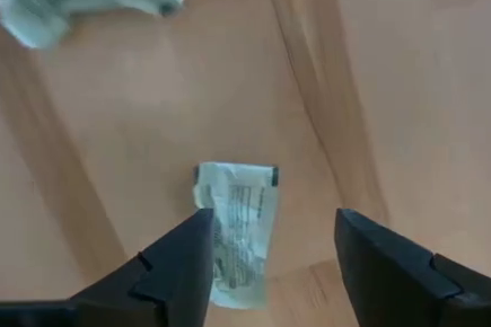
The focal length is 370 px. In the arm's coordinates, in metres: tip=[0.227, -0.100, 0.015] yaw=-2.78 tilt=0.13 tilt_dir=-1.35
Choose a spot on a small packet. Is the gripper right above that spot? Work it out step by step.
Small packet: pixel (236, 186)
Where the gripper would land: (276, 201)
Error right in the image ~ -0.015 m
Error up in the image ~ 0.007 m
Image right, in the arm's axes = (cos(yaw), sin(yaw)) = (cos(-2.78), sin(-2.78)) = (-0.935, -0.354)
Image up, in the arm's axes = (-sin(yaw), cos(yaw)) = (0.354, -0.935)
Move = error right * image right + error up * image up = -0.015 * (-0.935, -0.354) + 0.007 * (0.354, -0.935) = (0.017, -0.001) m
Target = tip + move = (0.227, -0.100) + (0.017, -0.001) = (0.244, -0.101) m
Distance to move = sqrt(0.017**2 + (-0.001)**2) = 0.017 m
Lined up (within 0.02 m)? 0.017 < 0.02, so yes
